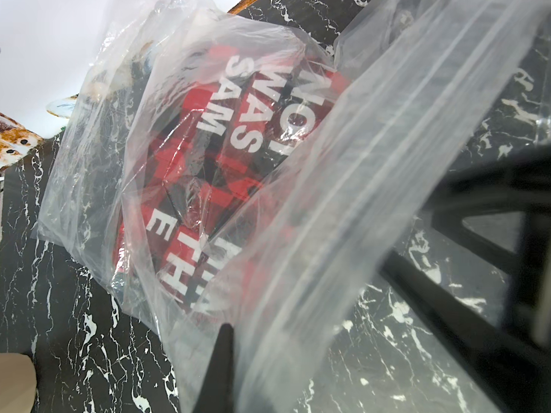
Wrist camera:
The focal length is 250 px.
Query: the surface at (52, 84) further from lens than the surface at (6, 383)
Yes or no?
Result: yes
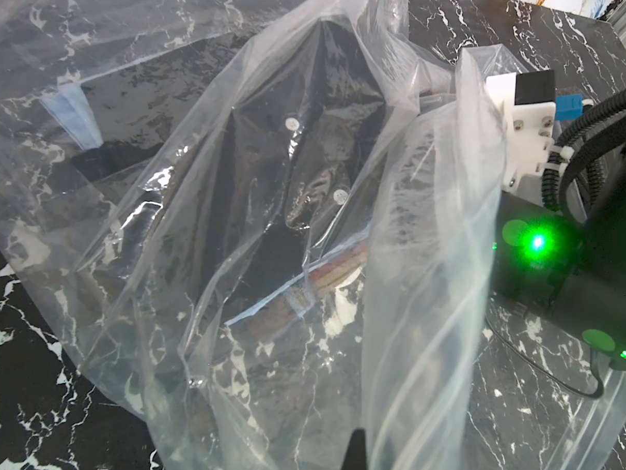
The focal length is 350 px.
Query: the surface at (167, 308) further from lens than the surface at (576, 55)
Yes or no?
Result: no
